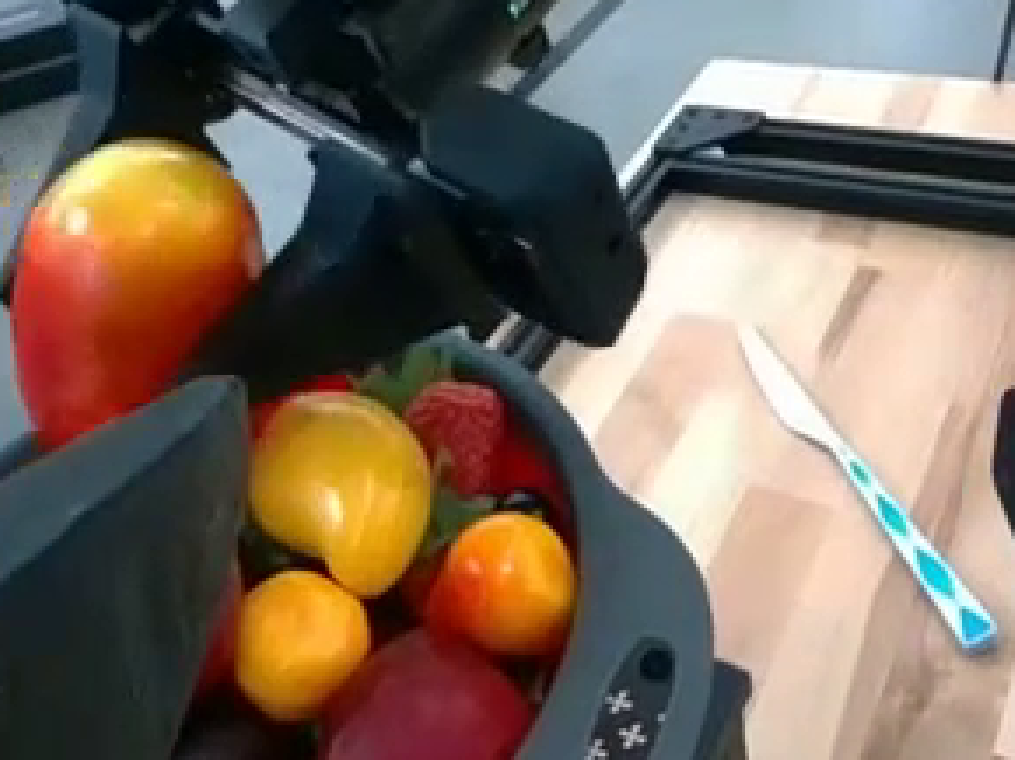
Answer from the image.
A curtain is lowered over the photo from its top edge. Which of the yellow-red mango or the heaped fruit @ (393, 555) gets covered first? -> the yellow-red mango
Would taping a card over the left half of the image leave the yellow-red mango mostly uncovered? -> no
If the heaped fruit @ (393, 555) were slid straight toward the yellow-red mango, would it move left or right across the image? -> left
